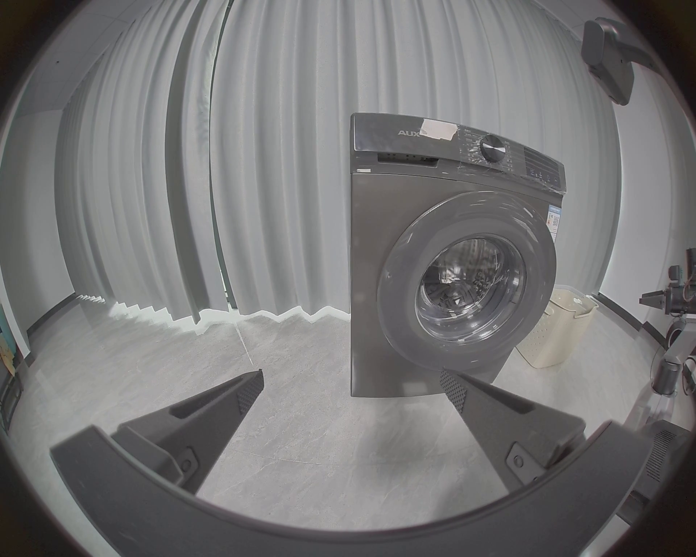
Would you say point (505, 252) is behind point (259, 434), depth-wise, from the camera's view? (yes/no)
No
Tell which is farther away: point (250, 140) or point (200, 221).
Point (200, 221)
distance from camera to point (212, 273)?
96.2 centimeters
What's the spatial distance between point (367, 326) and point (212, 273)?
98.2 centimeters
